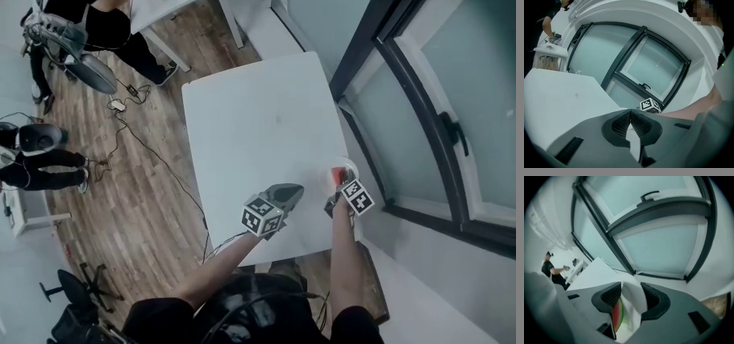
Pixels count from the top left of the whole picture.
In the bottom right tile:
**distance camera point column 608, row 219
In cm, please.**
38.8 cm

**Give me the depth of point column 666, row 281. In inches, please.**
22.9 in

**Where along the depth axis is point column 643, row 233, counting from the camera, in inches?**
14.8 in

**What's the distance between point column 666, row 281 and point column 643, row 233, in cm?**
70.8 cm

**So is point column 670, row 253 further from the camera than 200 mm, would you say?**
yes

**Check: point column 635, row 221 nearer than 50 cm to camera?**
yes

